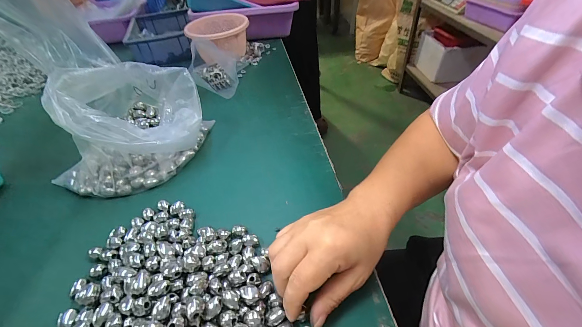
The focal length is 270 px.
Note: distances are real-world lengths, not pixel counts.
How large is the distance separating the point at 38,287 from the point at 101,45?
0.581m

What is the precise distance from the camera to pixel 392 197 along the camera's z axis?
266 mm

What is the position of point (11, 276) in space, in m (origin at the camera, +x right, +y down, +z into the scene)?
(-0.313, 0.127, 0.299)

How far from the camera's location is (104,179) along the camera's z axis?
0.389 metres

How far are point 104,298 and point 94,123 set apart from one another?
199 mm

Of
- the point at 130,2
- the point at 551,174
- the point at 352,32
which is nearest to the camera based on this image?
the point at 551,174

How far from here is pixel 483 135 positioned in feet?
0.717

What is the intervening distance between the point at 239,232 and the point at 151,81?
11.53 inches

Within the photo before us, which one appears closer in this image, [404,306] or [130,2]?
[404,306]

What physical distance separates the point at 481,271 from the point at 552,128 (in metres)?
0.110

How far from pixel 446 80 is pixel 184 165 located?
1.428m

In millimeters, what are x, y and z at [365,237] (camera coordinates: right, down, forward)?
(64, 64, 231)

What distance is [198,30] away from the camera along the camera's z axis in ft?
2.112

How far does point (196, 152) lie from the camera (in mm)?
431

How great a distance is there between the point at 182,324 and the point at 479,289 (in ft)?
0.771

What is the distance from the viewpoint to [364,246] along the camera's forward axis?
0.744ft

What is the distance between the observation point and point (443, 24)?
131.1cm

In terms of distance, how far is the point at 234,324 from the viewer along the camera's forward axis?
0.226 m

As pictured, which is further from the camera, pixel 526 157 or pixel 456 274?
pixel 456 274

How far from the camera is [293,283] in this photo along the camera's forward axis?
0.217m

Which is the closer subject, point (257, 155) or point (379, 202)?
point (379, 202)

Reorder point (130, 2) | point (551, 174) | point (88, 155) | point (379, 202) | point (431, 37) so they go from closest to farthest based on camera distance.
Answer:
point (551, 174) < point (379, 202) < point (88, 155) < point (130, 2) < point (431, 37)

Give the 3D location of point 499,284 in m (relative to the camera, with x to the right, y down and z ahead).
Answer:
(0.147, 0.085, 0.188)
